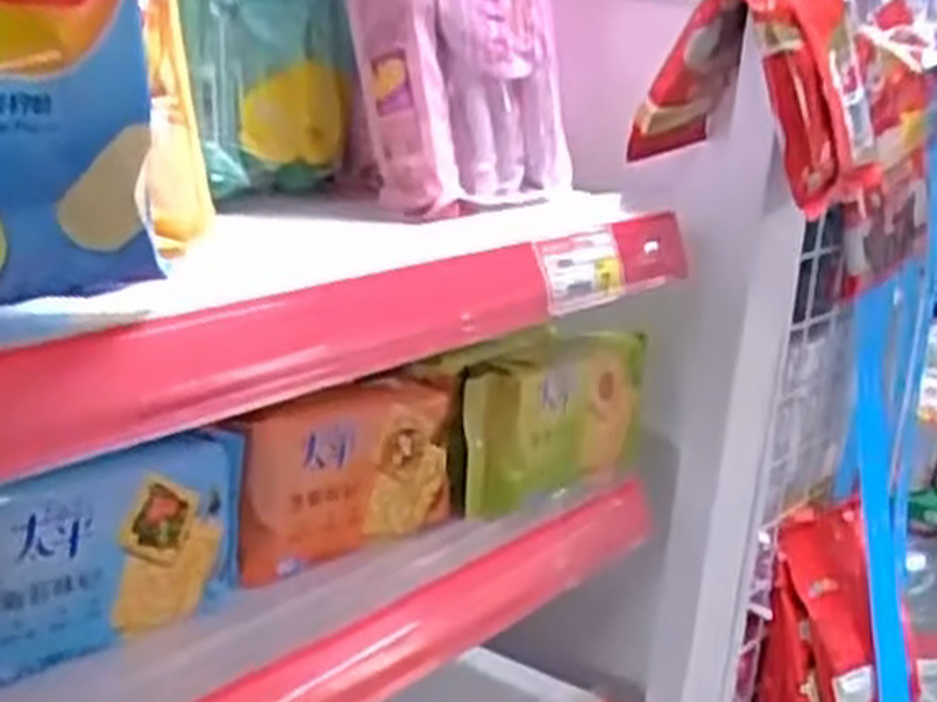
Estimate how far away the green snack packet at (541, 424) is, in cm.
77.2
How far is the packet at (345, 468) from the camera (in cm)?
66.8
